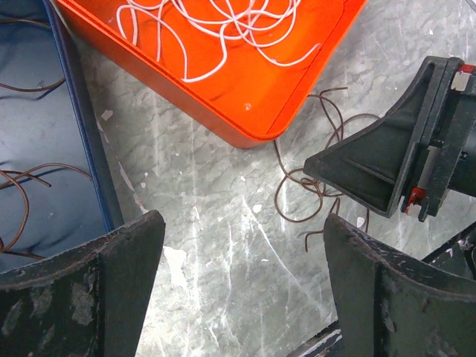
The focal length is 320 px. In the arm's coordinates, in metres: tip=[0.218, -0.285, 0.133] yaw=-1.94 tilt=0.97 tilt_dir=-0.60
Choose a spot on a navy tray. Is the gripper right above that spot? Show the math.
Navy tray: pixel (34, 129)
Spot straight below the gripper: (200, 207)
Error right in the image ≈ -0.121 m
Error up in the image ≈ 0.056 m
Image right, in the arm's axes = (cos(yaw), sin(yaw)) = (cos(-1.94), sin(-1.94)) = (-0.361, -0.933)
Image up, in the arm's axes = (-sin(yaw), cos(yaw)) = (0.933, -0.361)
Move = error right × image right + error up × image up = -0.121 × (-0.361, -0.933) + 0.056 × (0.933, -0.361) = (0.096, 0.093) m
Target = tip + move = (0.218, -0.285) + (0.096, 0.093) = (0.314, -0.192) m
Length of the move = √(0.096² + 0.093²) = 0.134 m
Lined up (within 0.02 m)? 0.134 ≥ 0.02, so no
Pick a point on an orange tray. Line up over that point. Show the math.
Orange tray: pixel (246, 100)
Spot straight below the gripper: (200, 207)
Error right in the image ≈ 0.036 m
Error up in the image ≈ 0.092 m
Image right, in the arm's axes = (cos(yaw), sin(yaw)) = (cos(-1.94), sin(-1.94)) = (-0.361, -0.933)
Image up, in the arm's axes = (-sin(yaw), cos(yaw)) = (0.933, -0.361)
Move = error right × image right + error up × image up = 0.036 × (-0.361, -0.933) + 0.092 × (0.933, -0.361) = (0.073, -0.067) m
Target = tip + move = (0.218, -0.285) + (0.073, -0.067) = (0.291, -0.352) m
Length of the move = √(0.073² + (-0.067)²) = 0.099 m
Lined up already (within 0.02 m)? 0.099 ≥ 0.02, so no
